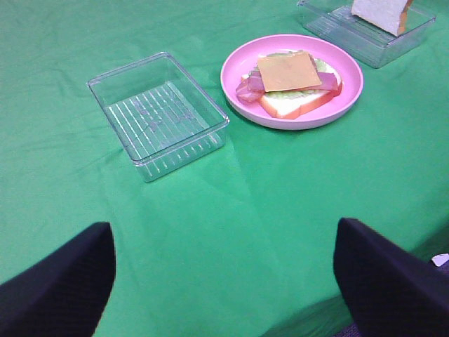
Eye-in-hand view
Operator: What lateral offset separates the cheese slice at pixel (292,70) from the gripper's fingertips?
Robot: 110 mm right to line up with the cheese slice at pixel (292,70).
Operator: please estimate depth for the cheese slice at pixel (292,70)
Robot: It's about 523 mm away.
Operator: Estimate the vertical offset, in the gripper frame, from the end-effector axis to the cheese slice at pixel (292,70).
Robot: Nudge it 3 mm up.
